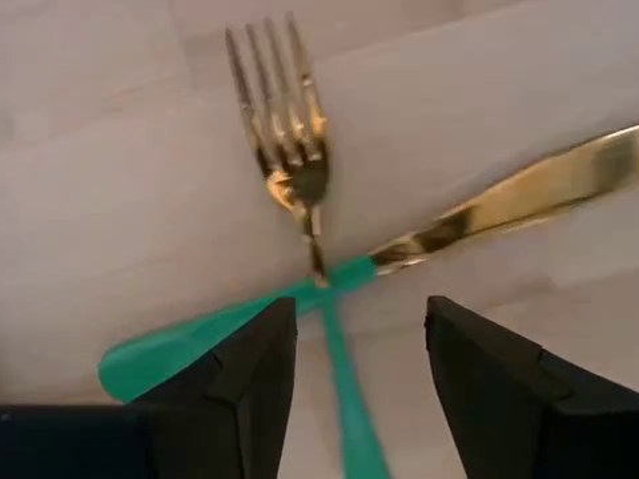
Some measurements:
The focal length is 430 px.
- If the picture were mirrored horizontally, on which side of the knife at pixel (554, 174) would the fork at pixel (289, 121) show up, right or left?
= right
- If the knife at pixel (554, 174) and the fork at pixel (289, 121) swapped places, on which side of the knife at pixel (554, 174) would the fork at pixel (289, 121) then be in the image, right or left?
= right
